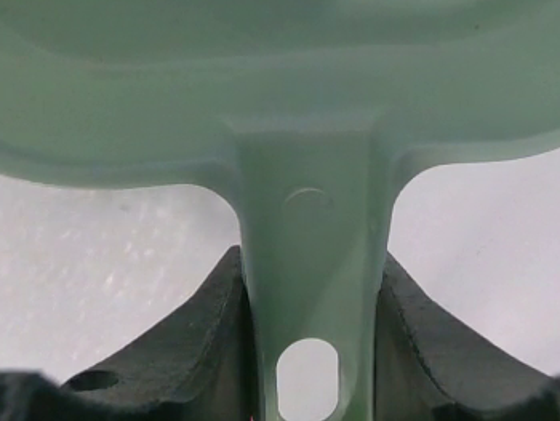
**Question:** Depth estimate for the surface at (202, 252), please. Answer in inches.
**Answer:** Around 7.2 inches.

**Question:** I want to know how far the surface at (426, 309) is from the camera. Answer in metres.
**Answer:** It's 0.101 metres away.

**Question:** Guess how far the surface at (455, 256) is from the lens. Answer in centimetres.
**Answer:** Somewhere near 19.8 centimetres.

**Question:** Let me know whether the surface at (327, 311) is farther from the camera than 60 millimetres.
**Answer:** yep

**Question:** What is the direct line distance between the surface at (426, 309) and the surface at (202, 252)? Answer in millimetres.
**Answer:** 93 millimetres or so.

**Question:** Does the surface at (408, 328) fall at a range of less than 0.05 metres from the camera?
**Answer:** nope

